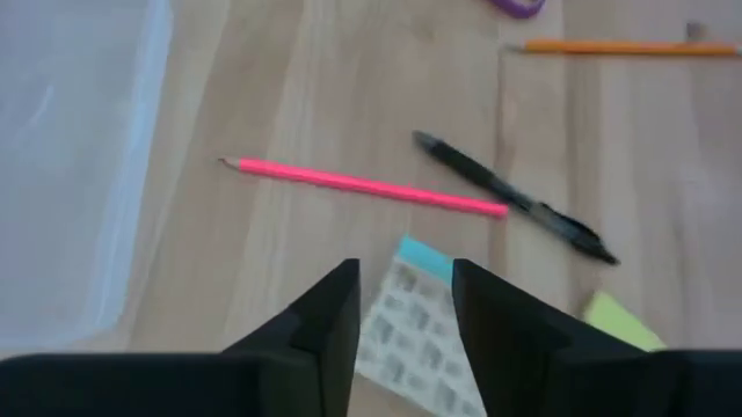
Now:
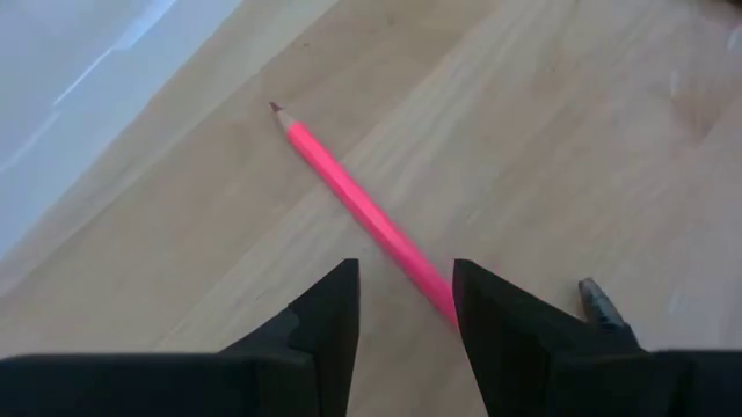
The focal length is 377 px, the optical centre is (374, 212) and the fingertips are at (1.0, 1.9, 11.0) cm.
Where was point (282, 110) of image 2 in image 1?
[226, 158]
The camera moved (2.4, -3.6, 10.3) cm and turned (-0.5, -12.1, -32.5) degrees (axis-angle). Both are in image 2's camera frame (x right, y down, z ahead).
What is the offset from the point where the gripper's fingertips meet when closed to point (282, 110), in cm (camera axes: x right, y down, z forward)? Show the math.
Same point in image 1: (226, 158)
Lens distortion: small
Without the rotation = (226, 158) rotated by (0.5, 12.1, 32.5) degrees = (358, 111)
Parallax in x = 358 - 282 = 76 px
Pixels from centre = 358 - 374 = -16 px
Depth = (focal length * move right - pixels from centre * move ahead) / parallax = (377 * 2.4 - (-16) * 10.3) / 76 = (904.8 - (-164.8)) / 76 = 1069.6 / 76 = 14.1 cm
Right of the camera = (x - centre x) * depth / focal length = (282 - 374) * 14.1 / 377 = -3.4 cm
Down from the camera = (y - centre y) * depth / focal length = (110 - 212) * 14.1 / 377 = -3.8 cm
From the fingertips = (right, down, depth) - fingertips = (-3.4, -3.8, 14.1) - (1.0, 1.9, 11.0) = (-4.4, -5.7, 3.1) cm
Between the fingers? no
